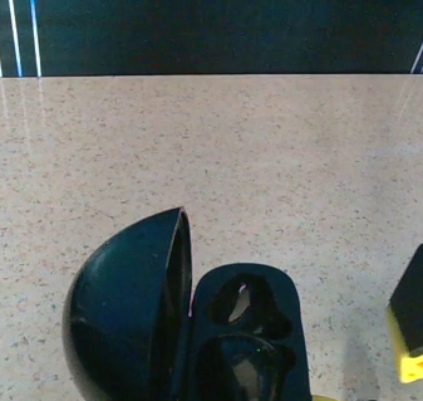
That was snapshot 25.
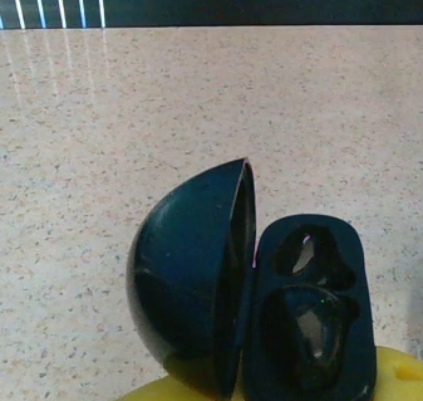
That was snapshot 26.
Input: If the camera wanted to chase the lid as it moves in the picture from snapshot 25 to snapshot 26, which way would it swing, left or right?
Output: right
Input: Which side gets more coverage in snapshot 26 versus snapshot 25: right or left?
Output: left
